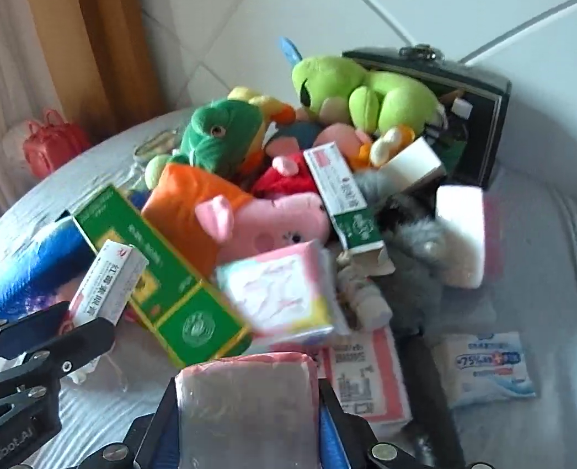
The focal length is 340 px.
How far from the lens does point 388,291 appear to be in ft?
0.866

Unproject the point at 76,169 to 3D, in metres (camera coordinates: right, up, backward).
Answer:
(-0.468, 0.167, -0.655)

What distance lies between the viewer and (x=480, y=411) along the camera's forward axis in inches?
9.24

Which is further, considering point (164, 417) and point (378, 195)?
point (378, 195)

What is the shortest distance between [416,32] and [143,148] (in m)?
0.583

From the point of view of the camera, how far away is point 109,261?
0.528ft

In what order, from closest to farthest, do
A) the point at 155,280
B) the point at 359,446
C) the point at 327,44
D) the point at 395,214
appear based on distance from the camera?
the point at 359,446, the point at 155,280, the point at 395,214, the point at 327,44

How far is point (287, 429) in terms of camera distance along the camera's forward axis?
3.55 inches

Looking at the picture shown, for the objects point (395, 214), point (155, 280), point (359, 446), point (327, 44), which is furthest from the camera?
point (327, 44)

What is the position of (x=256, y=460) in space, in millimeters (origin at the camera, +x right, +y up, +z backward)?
(-8, -66, -84)

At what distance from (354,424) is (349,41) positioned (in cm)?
73.7

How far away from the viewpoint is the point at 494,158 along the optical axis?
450 millimetres

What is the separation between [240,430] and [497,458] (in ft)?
0.829

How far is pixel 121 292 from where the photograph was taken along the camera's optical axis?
16.0 centimetres

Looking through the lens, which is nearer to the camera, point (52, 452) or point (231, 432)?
point (231, 432)

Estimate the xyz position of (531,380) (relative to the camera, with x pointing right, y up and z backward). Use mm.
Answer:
(243, -127, -248)

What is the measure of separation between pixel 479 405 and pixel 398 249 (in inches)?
6.21

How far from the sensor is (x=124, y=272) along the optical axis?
0.534 ft

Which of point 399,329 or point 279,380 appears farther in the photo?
point 399,329

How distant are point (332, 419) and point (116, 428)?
23.8 centimetres

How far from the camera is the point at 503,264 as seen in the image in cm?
36.7

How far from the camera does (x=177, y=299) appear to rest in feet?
0.624

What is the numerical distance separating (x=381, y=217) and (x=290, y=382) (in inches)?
8.83
